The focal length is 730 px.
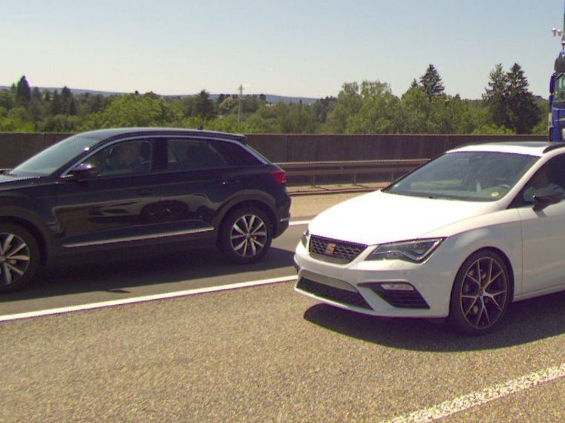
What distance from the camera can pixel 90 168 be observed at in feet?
29.0

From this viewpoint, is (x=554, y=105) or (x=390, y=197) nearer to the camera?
(x=390, y=197)

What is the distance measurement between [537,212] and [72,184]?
4.46 meters

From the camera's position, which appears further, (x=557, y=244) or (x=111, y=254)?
(x=111, y=254)

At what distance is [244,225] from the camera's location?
866cm

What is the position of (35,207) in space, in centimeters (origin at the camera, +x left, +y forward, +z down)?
(229, 733, -5)

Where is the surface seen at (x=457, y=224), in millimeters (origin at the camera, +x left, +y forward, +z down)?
(-1309, 5400, 98)

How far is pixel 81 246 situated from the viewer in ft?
25.1

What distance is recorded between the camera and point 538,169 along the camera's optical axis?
605 cm

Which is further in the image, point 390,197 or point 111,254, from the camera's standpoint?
point 111,254

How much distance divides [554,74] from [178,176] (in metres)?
11.3

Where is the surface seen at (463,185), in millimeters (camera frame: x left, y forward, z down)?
(-1883, 7488, -253)

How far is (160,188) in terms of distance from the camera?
8.06 metres

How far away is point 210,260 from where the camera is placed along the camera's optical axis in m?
8.94

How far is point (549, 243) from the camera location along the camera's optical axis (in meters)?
5.87

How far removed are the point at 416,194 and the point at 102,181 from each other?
3264 mm

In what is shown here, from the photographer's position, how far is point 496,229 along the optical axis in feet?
18.2

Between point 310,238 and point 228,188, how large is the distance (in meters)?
2.54

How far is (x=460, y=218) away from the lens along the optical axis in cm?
547

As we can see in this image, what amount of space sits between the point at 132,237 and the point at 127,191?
46 centimetres

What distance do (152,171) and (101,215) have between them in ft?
2.12

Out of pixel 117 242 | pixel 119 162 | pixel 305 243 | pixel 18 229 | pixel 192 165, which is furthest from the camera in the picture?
pixel 192 165

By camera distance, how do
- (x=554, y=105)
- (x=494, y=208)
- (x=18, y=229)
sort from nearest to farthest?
(x=494, y=208), (x=18, y=229), (x=554, y=105)
